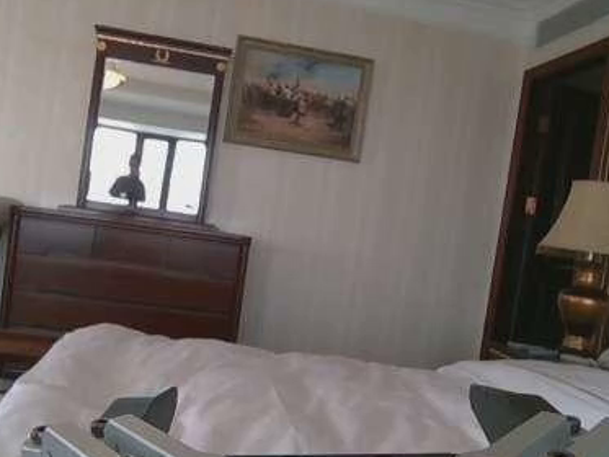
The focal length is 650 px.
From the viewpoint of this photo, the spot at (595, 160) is 124.4in away.
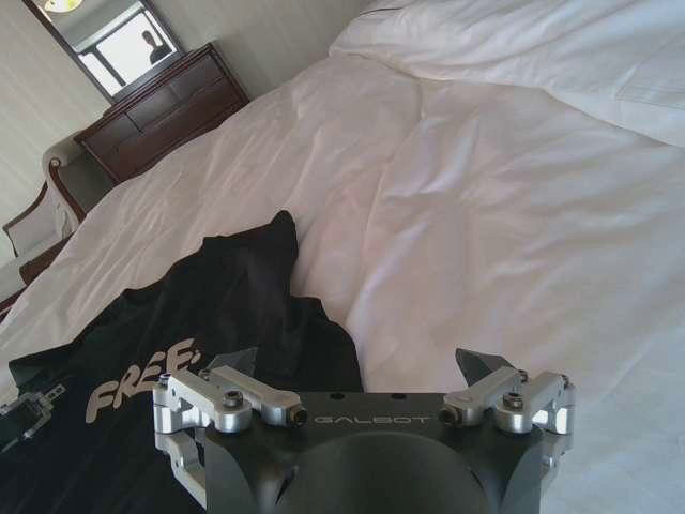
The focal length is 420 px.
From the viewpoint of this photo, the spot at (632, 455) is 7.9in away.
